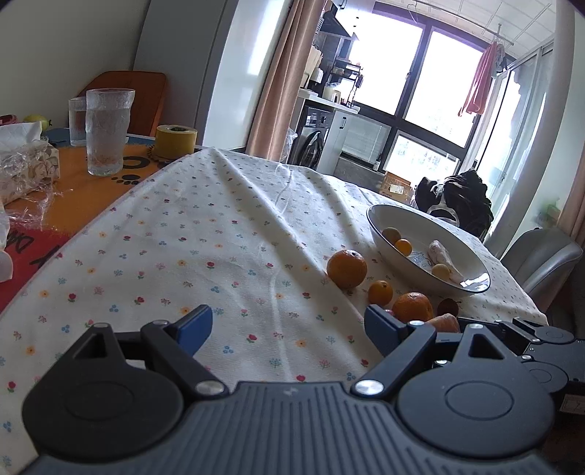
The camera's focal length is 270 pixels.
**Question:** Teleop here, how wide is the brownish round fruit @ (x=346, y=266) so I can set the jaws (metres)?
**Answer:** 0.039 metres

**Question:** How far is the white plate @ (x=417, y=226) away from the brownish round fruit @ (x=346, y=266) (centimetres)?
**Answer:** 23.1 centimetres

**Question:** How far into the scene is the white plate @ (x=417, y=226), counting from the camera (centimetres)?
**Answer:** 41.3 centimetres

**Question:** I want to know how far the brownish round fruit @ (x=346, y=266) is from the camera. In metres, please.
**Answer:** 0.252 metres

